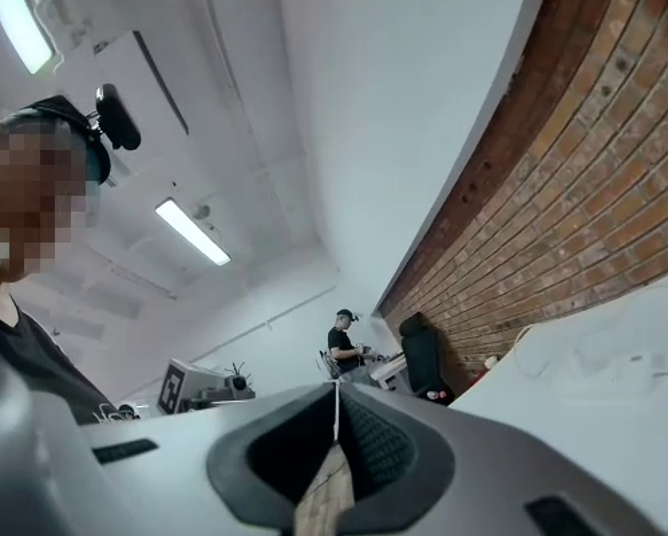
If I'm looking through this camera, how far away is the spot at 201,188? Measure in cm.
about 202 centimetres
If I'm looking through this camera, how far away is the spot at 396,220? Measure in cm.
about 116 centimetres
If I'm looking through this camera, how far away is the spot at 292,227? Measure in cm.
about 330 centimetres
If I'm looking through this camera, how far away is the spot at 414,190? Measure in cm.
about 91 centimetres
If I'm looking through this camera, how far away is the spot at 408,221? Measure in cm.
about 106 centimetres
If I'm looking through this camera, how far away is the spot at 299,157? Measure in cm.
about 229 centimetres
